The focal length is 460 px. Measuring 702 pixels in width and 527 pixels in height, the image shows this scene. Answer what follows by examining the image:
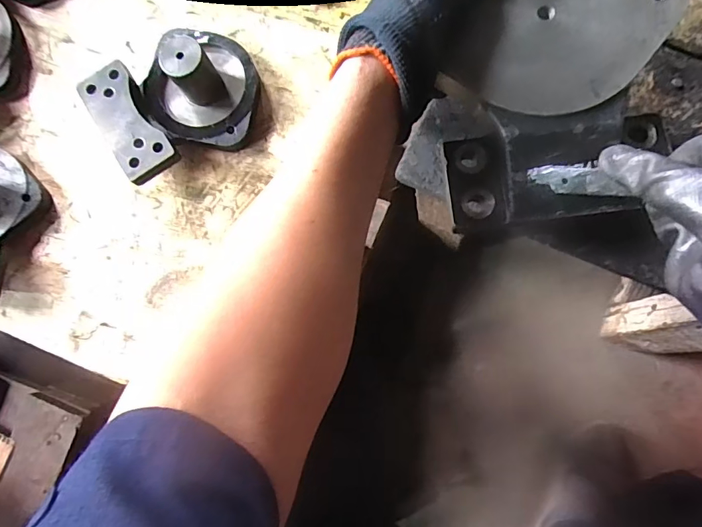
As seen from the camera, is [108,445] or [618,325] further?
[618,325]

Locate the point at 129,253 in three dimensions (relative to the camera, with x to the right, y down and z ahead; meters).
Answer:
(-0.255, -0.012, 0.526)

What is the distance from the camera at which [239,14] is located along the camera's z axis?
1.838ft

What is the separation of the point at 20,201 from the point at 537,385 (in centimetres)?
66.4

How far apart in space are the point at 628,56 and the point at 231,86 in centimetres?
41.4

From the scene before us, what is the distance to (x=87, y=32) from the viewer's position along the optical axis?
56.0 cm

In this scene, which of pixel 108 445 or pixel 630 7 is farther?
pixel 630 7

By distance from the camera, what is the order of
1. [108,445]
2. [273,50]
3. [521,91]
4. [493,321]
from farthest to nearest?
[493,321], [273,50], [521,91], [108,445]

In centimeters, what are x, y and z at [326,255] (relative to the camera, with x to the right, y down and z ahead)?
(-1.1, -0.4, 21.0)

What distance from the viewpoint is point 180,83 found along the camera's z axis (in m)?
0.49

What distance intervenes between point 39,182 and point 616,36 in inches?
22.79

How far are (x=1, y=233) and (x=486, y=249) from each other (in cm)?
58.6

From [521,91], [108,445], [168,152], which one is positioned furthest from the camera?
[168,152]

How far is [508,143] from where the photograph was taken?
0.938 feet

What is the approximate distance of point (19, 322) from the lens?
50.1 centimetres

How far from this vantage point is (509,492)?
0.61 m

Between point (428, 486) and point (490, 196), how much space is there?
472 mm

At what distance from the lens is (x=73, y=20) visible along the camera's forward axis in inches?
22.21

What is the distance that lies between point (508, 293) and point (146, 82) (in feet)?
1.74

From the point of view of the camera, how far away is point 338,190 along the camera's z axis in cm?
22.4

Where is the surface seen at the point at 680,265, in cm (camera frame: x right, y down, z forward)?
(17.2, 0.1, 23.9)

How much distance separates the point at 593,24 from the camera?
11.16 inches

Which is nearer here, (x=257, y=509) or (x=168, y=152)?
(x=257, y=509)
